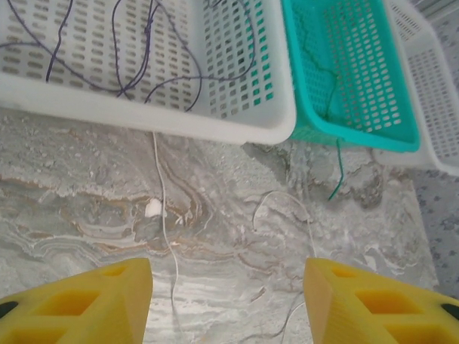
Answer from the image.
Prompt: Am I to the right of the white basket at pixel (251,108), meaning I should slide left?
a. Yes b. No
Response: b

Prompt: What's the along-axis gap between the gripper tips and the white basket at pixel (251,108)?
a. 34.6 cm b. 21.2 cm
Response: b

